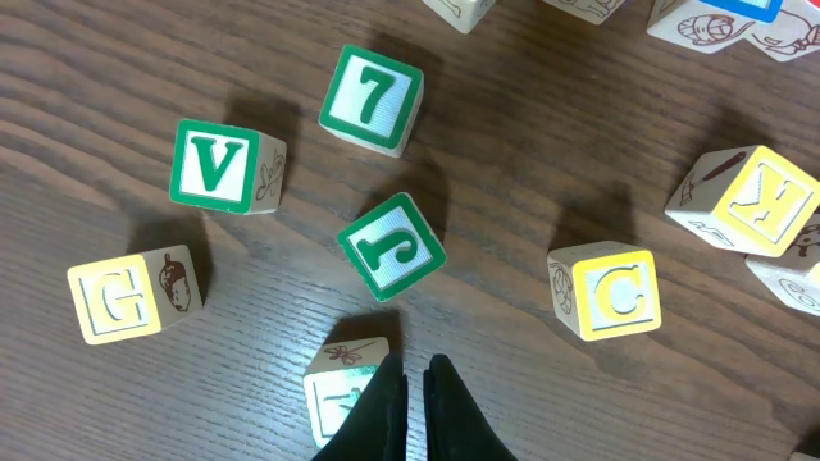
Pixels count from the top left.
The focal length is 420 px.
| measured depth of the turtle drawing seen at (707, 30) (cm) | 15.4 |
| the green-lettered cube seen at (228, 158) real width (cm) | 3.9 |
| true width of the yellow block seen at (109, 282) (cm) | 3.0 |
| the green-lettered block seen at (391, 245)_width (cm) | 3.0 |
